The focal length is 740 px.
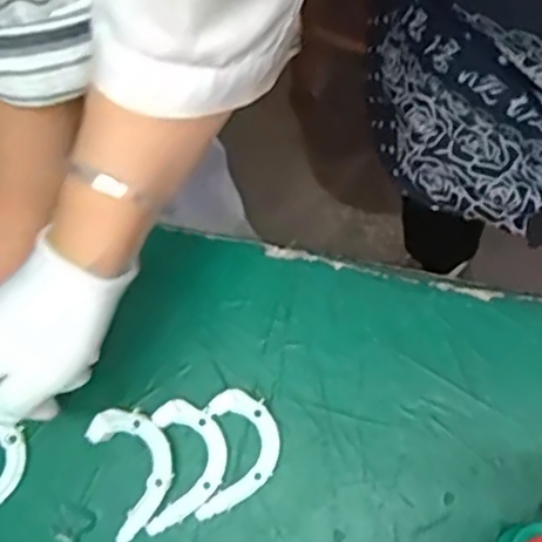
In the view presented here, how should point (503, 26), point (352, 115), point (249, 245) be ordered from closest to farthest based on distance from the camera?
point (503, 26) < point (249, 245) < point (352, 115)

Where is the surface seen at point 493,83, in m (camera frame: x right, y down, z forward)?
(0.132, -0.111, 0.430)

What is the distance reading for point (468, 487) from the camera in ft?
1.545

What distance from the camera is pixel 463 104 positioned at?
463 millimetres

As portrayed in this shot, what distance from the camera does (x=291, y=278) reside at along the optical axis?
52.8cm

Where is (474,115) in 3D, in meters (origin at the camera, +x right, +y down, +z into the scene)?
(0.130, -0.099, 0.463)

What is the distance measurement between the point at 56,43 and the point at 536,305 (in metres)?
0.344

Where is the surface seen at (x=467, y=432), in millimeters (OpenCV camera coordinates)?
(132, 108, 481)

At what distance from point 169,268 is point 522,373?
25.8 centimetres

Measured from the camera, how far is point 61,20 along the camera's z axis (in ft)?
1.236

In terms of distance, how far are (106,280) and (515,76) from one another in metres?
0.255

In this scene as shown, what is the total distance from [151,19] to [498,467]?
342 millimetres

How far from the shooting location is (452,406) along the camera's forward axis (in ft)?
1.598

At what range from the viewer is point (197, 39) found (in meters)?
0.342

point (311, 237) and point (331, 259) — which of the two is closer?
point (331, 259)

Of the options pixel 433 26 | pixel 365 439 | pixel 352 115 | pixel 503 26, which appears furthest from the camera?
pixel 352 115

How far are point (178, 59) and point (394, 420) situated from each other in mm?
275

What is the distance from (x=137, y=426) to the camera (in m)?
0.497

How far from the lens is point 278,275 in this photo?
531 mm

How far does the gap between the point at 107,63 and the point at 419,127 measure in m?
0.236

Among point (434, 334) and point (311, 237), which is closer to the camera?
point (434, 334)

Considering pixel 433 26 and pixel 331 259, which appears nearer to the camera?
pixel 433 26

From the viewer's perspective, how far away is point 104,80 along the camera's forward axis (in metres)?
0.360
